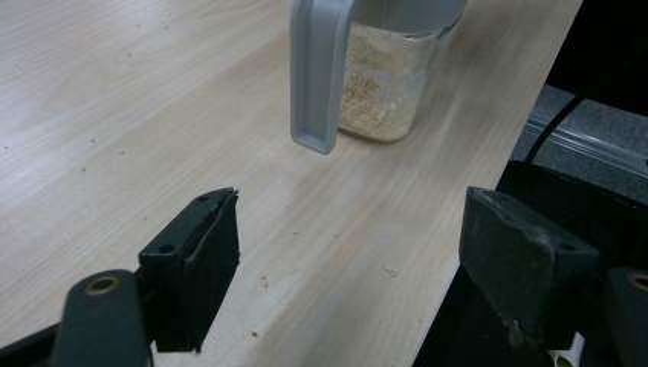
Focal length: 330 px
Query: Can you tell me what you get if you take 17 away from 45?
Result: Taking 17 away from 45 leaves 28.
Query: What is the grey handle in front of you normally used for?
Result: Holding and lifting the container
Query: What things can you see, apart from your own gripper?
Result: A handled container, crumbs, a table, a dark cable
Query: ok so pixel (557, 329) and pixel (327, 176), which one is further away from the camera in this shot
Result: Pixel (327, 176)
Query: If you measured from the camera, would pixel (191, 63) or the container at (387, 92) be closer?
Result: The container at (387, 92)
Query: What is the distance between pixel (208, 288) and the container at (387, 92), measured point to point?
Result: 126mm
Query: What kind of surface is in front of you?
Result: A light wood-grain tabletop
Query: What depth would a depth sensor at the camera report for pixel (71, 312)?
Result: 57mm
